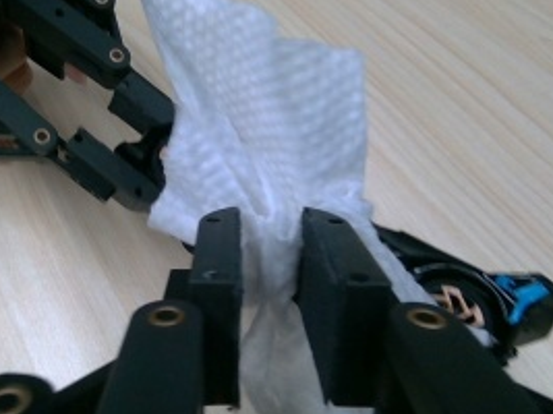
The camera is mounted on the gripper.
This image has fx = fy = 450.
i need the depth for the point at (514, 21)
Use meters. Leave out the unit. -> 0.281
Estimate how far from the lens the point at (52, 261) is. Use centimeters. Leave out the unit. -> 18.9
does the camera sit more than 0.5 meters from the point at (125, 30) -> No.
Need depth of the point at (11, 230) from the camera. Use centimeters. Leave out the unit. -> 19.4
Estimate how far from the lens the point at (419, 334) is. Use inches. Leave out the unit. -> 2.6
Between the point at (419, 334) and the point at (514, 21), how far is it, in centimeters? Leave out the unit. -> 27.7
